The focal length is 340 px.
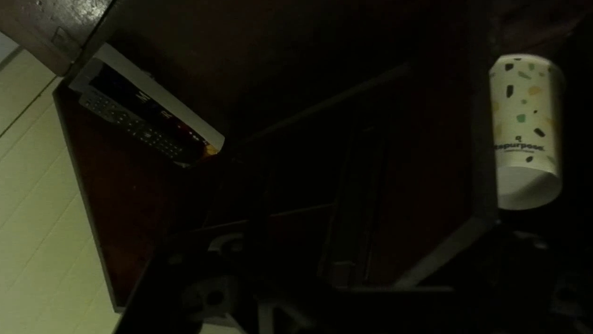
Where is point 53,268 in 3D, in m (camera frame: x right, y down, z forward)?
(-0.577, 0.242, 0.827)

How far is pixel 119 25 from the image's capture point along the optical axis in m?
0.401

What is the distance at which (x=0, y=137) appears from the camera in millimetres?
804

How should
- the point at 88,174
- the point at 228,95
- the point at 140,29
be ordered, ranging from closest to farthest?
the point at 140,29
the point at 228,95
the point at 88,174

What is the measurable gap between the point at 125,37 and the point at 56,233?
2.152 feet

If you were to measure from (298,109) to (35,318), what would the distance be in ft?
2.636

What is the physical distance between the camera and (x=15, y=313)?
0.764 meters

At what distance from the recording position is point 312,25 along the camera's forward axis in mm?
337

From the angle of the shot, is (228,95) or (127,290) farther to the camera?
(127,290)

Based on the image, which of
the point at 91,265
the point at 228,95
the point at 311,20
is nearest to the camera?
the point at 311,20

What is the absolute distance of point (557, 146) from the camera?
0.833 ft

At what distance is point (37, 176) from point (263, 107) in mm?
701

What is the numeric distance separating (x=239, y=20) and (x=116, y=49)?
186 millimetres

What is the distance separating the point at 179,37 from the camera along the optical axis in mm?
391

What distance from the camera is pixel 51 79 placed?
35.33 inches

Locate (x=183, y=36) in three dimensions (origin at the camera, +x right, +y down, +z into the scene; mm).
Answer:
(-127, -146, 389)

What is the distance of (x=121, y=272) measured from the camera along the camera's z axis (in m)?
0.514

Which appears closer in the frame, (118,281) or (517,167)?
(517,167)

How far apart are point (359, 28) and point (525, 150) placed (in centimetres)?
17.8

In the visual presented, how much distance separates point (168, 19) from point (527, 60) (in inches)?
13.86

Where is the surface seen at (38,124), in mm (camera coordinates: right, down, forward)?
(-637, -106, 861)

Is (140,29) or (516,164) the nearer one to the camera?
(516,164)

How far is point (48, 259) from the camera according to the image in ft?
2.700
